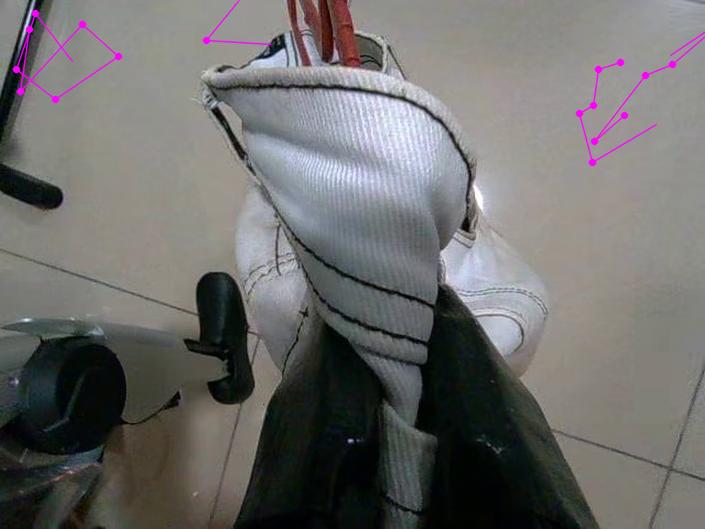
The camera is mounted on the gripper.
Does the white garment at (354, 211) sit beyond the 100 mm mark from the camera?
Nope.

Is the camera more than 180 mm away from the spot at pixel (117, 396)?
Yep.

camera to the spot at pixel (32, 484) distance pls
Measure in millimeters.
596

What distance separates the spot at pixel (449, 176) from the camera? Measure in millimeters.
62

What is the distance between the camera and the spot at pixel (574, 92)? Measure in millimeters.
587

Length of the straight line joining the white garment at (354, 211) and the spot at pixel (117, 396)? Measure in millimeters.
388

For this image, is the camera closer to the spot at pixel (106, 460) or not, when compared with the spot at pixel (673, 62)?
Nope.

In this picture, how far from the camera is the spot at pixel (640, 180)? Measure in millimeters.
581

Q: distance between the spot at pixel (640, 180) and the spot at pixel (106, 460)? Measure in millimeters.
892

